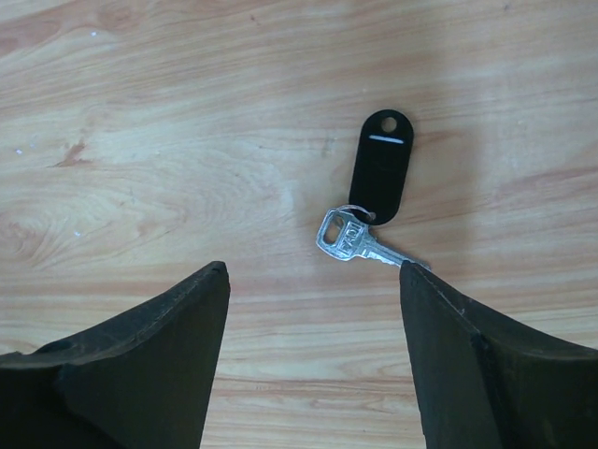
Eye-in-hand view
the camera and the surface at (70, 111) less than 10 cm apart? no
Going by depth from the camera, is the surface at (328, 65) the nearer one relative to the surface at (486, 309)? no
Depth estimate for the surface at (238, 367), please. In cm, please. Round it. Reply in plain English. The surface at (238, 367) is at a depth of 22 cm.
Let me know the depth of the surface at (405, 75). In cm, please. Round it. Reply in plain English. The z-distance from the camera to the surface at (405, 75) is 16 cm.
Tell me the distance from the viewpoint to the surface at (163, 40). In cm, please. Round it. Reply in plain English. In this image, the depth of the surface at (163, 40) is roughly 18 cm.
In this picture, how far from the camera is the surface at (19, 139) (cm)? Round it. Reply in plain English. Along the camera's viewing axis, the surface at (19, 139) is 22 cm out.
